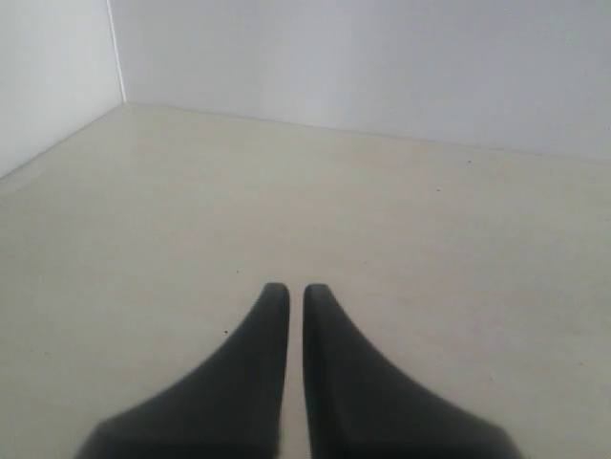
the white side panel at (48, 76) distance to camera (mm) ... 562
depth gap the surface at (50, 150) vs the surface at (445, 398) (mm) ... 272
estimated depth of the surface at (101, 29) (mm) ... 635
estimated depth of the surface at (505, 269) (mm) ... 428
